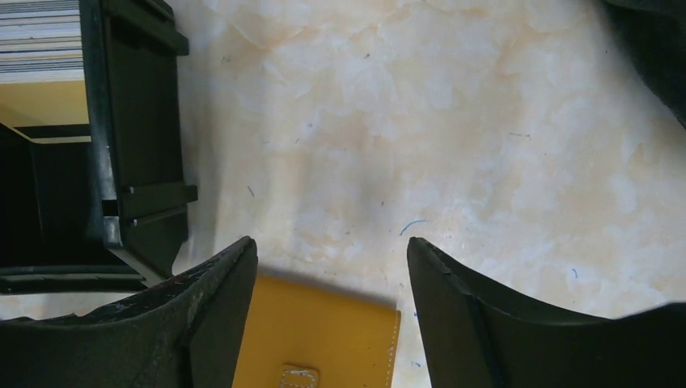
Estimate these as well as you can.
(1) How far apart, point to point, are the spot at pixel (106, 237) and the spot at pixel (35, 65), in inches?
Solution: 3.9 inches
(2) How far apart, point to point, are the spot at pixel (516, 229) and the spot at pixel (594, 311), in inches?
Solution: 2.9 inches
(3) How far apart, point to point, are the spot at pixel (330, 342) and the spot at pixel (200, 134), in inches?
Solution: 6.0 inches
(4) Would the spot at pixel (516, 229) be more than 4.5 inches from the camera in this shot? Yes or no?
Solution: yes
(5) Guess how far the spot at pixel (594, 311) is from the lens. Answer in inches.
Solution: 8.7 inches
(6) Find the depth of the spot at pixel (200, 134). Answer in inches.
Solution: 8.7 inches
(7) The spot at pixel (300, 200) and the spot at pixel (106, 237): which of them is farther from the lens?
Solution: the spot at pixel (300, 200)
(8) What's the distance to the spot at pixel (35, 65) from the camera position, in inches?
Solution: 6.7 inches
